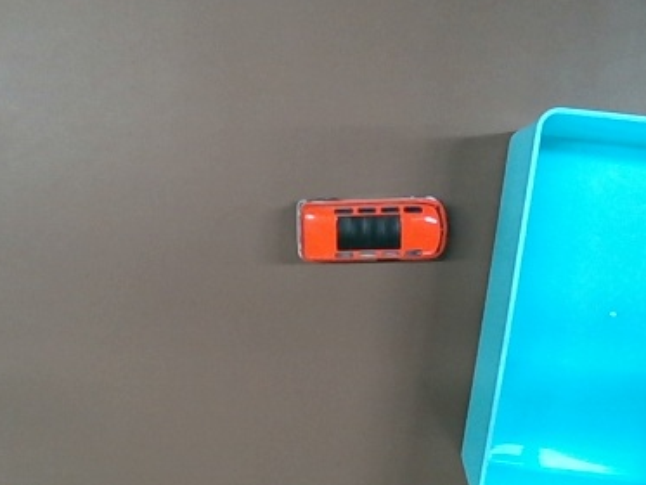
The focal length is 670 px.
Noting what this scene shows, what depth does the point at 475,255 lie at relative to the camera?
587 mm

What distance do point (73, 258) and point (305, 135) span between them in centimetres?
23.2

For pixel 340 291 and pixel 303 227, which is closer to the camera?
pixel 303 227

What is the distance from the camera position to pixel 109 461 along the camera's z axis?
23.78 inches

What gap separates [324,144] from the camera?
1.890ft

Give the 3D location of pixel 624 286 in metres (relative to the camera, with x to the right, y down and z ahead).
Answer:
(0.257, 0.038, 0.584)

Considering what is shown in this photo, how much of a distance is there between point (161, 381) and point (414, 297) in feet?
0.784

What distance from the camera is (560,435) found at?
0.599 metres

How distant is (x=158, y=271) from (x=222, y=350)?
3.58 inches

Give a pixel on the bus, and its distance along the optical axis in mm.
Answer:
[371,229], 530 mm

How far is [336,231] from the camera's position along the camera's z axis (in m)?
0.531

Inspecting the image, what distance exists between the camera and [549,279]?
0.585 meters

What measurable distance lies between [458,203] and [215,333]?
240 millimetres

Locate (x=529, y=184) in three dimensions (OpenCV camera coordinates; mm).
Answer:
(145, -41, 483)

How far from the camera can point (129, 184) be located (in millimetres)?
578

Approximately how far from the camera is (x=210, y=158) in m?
0.576

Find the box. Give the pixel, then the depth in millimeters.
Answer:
(501, 314), 518 millimeters
